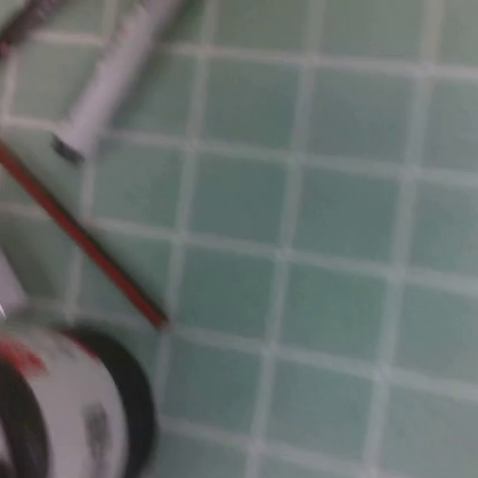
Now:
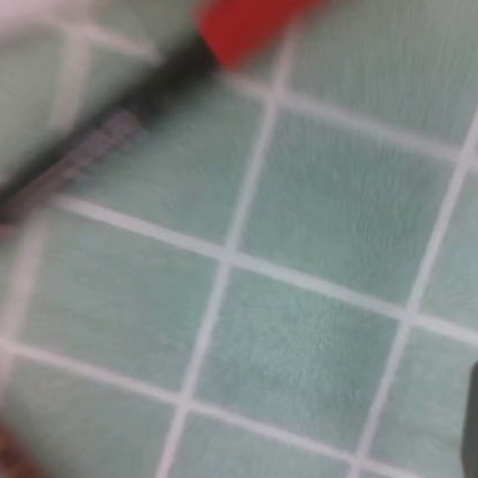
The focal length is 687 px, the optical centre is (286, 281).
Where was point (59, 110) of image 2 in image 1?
out of view
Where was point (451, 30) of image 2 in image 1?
out of view
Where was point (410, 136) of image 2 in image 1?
out of view
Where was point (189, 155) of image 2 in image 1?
out of view
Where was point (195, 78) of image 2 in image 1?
out of view
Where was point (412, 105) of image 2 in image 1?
out of view
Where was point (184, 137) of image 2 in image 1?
out of view
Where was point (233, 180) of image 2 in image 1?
out of view
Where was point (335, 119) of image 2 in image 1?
out of view
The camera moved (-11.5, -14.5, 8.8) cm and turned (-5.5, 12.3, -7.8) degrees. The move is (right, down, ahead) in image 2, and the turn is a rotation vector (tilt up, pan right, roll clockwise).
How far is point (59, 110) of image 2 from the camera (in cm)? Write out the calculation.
Same point in image 1: out of view, so can't triangulate
Depth by eye: about 19.0 cm
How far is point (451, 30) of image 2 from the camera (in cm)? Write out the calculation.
Same point in image 1: out of view, so can't triangulate
Depth by eye: about 18.4 cm
